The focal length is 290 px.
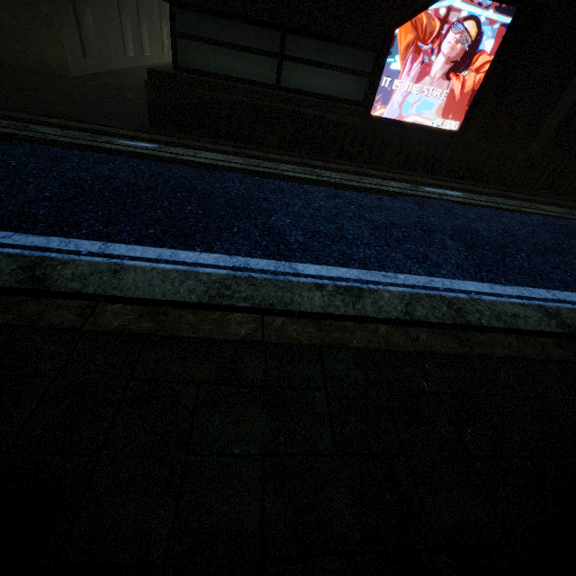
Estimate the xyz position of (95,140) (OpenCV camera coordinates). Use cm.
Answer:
(-327, -250, 490)

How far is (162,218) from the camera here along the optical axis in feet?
10.9

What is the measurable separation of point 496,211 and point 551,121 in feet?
8.57

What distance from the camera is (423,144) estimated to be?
628 centimetres

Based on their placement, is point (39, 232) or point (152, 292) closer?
point (152, 292)

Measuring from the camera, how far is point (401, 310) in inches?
109

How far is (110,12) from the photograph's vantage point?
10453 millimetres

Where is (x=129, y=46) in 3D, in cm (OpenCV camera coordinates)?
(-663, -1008, 1202)

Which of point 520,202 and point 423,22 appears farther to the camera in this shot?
point 520,202

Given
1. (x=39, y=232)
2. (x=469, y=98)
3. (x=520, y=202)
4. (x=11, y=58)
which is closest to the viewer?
(x=39, y=232)

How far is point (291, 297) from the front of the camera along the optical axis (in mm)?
2639

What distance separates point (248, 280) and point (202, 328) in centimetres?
73

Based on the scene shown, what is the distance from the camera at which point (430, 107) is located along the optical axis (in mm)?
5883

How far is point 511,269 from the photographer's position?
3.79 meters

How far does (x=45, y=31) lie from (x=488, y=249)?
1232cm

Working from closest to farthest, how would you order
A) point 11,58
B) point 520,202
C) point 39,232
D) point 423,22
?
point 39,232 < point 423,22 < point 520,202 < point 11,58

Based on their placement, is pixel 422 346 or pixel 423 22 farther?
pixel 423 22

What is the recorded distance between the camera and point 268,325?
2283mm

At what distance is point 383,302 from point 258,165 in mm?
3816

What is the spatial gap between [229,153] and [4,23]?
836 cm

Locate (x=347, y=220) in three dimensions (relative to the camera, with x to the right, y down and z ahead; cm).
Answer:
(85, -95, 410)

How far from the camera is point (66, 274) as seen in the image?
93.9 inches

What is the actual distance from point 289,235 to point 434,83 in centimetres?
488
